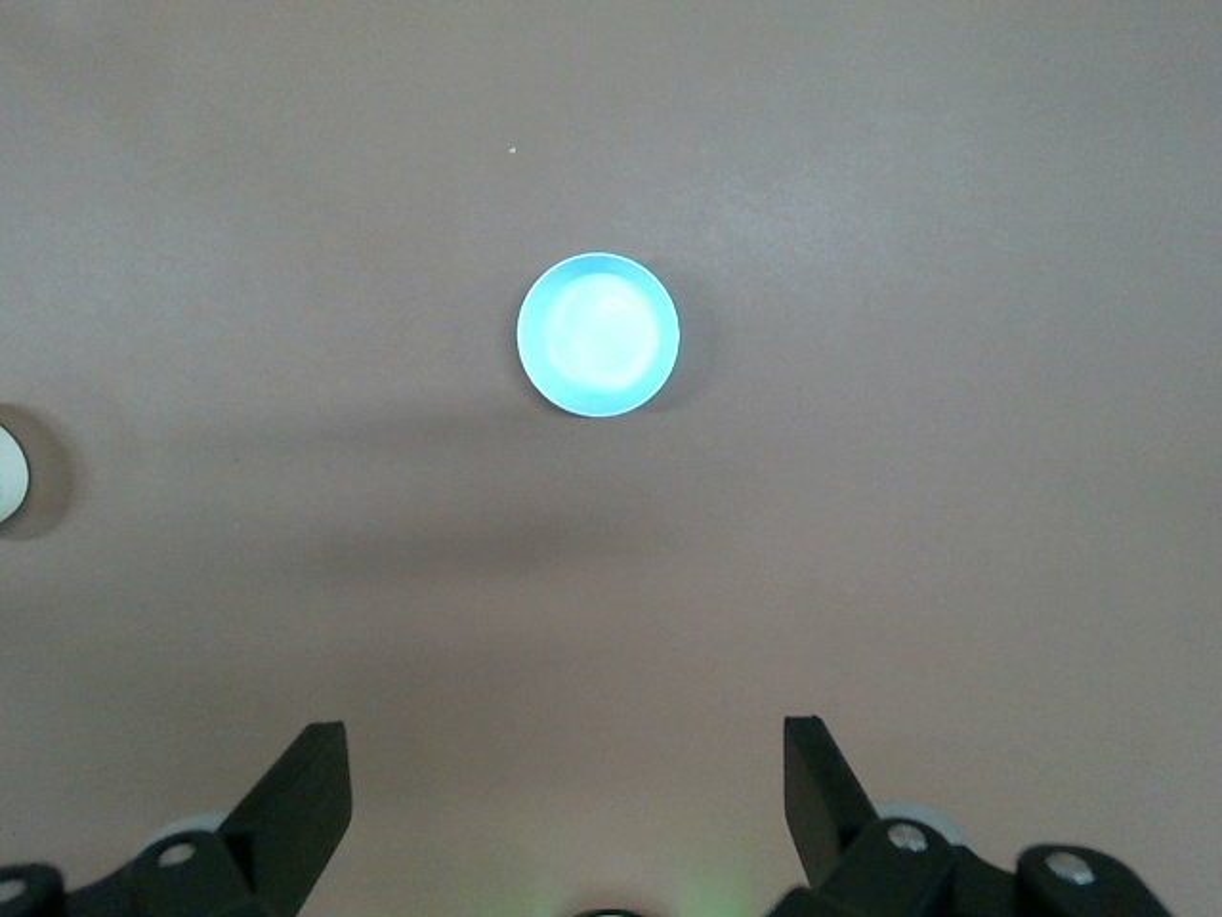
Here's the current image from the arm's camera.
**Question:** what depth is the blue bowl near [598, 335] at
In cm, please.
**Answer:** Looks like 58.6 cm.

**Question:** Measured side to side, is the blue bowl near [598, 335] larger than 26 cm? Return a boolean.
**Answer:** False

